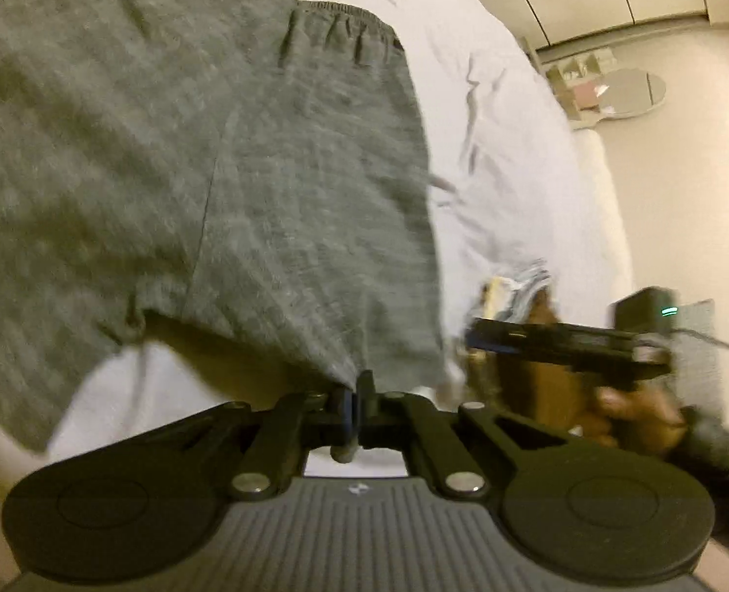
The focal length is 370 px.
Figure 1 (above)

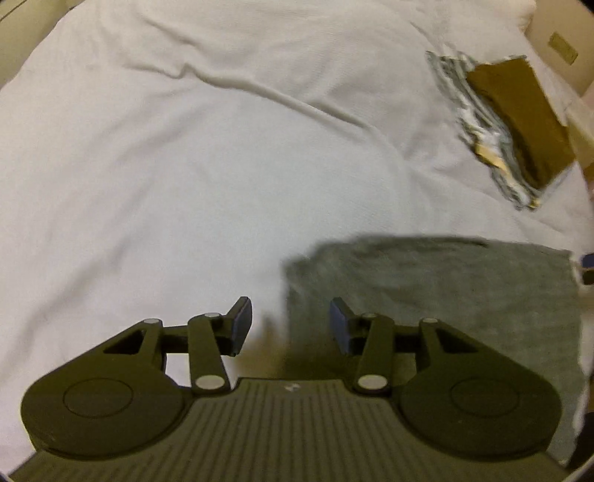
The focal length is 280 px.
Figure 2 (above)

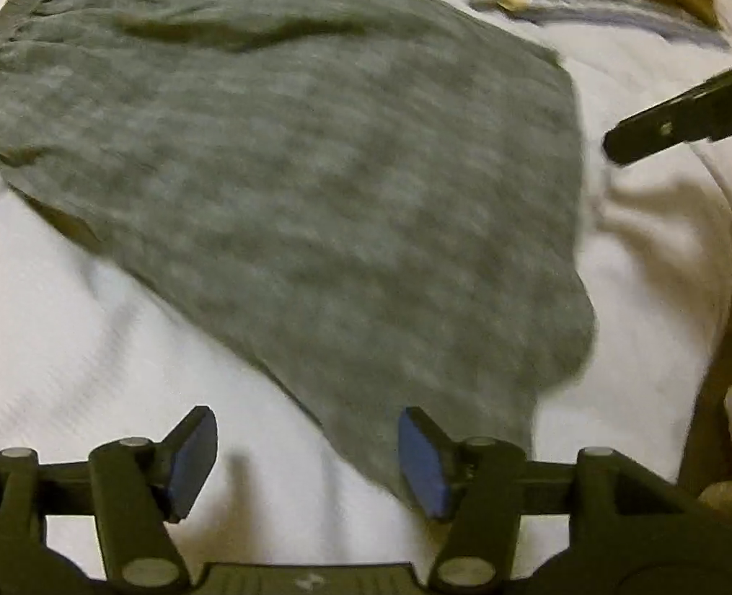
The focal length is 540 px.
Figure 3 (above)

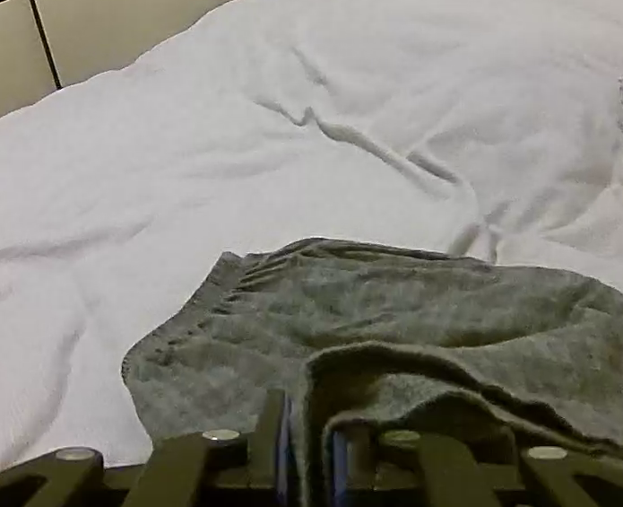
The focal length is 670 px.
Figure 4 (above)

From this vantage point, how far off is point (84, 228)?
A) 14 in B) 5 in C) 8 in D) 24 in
D)
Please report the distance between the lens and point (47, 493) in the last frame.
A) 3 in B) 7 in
A)
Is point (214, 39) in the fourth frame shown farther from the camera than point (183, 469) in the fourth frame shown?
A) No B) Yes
B)
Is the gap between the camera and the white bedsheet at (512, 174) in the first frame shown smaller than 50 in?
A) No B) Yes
B)
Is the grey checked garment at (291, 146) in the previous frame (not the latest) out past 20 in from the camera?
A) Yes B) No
B)
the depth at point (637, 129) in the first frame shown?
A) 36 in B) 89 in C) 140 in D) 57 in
D)
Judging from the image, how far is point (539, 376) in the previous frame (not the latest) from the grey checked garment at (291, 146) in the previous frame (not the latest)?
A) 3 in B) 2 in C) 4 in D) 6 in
D)
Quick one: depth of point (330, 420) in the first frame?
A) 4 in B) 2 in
A)
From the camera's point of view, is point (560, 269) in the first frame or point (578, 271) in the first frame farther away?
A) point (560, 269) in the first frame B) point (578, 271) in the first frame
B)
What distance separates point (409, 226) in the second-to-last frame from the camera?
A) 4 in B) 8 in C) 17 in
B)
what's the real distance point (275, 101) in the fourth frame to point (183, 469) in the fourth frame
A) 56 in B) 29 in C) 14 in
B)
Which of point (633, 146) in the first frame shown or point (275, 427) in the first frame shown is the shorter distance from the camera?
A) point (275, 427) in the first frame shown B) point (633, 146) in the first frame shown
A)
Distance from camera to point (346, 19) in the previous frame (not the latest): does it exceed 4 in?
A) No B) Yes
B)
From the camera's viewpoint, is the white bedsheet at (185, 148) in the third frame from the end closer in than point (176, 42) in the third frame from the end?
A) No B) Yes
B)
